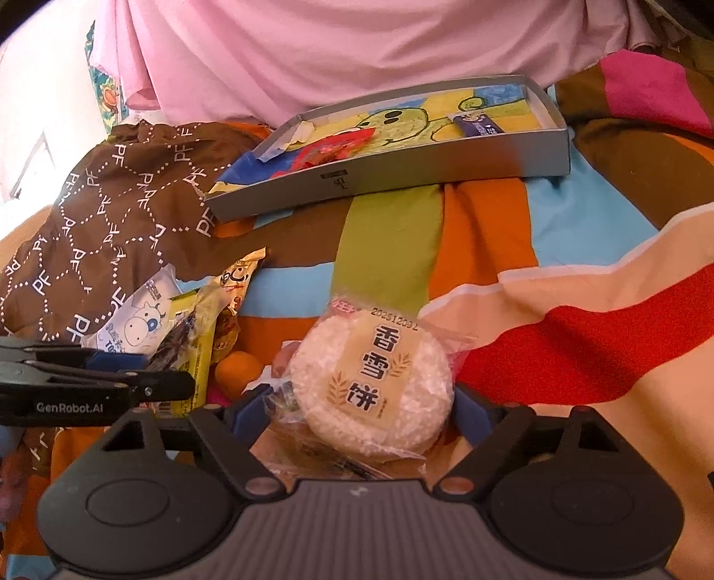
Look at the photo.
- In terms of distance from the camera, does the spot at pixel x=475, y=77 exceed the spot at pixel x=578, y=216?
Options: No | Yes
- Yes
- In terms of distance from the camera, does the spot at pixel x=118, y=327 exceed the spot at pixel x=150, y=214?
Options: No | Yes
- No
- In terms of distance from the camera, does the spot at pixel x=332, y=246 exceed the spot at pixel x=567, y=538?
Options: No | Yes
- Yes
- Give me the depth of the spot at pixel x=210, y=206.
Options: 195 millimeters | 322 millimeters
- 322 millimeters
